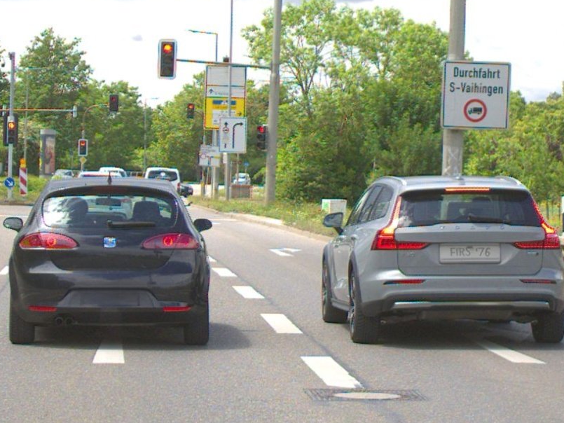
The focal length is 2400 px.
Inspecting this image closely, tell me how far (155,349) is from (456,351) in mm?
2533

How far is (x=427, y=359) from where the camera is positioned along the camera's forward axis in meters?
19.5

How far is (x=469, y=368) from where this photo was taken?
1854 cm

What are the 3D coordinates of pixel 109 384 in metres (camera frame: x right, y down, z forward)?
(-1.21, 1.21, 16.91)

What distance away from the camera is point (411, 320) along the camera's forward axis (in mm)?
20601

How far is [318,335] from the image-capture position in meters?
22.4

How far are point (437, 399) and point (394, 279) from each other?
4.17m

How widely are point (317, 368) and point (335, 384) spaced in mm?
1495

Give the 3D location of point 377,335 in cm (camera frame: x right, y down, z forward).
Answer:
(82, 106, 2065)

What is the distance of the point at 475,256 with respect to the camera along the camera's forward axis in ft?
65.5

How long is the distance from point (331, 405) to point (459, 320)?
15.2 ft

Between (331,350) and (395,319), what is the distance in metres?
0.61

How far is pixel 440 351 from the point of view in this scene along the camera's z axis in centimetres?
2009

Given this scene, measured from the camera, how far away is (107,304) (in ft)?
63.5

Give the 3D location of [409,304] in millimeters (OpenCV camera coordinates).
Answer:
(1057, 768, 20011)

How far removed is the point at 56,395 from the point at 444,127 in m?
33.9

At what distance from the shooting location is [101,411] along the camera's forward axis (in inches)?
596

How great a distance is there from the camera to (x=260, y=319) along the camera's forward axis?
24.5 meters
